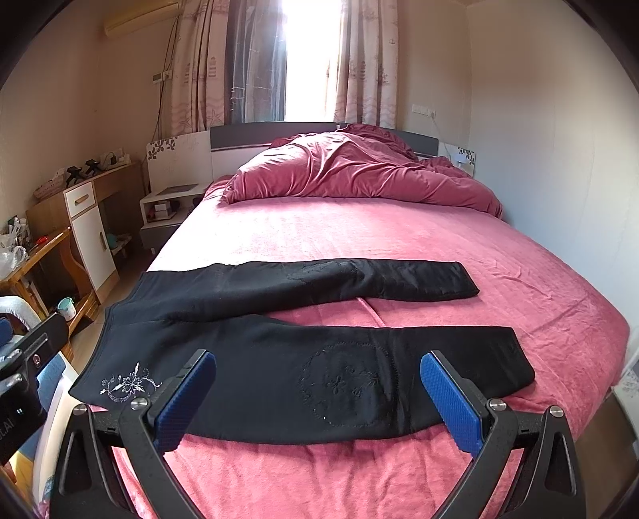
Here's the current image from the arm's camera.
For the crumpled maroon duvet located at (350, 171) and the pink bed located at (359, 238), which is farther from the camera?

The crumpled maroon duvet, it's more distant.

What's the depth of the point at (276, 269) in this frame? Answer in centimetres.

53.2 centimetres.

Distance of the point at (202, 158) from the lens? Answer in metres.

1.519 metres.

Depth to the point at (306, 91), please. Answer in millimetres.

Roughly 1459 millimetres from the viewpoint.

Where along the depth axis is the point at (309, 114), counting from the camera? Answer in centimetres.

Somewhere near 156.0 centimetres.

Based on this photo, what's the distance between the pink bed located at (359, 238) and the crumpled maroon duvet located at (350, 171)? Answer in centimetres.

It comes to 52.5 centimetres.

